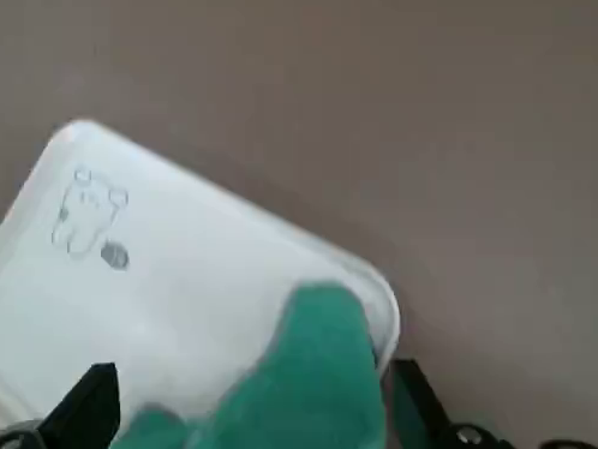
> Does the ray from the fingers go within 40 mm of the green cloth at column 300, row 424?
no
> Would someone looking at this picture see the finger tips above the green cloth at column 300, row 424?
yes
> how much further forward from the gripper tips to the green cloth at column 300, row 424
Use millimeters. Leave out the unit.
78
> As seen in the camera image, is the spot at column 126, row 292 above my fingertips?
yes
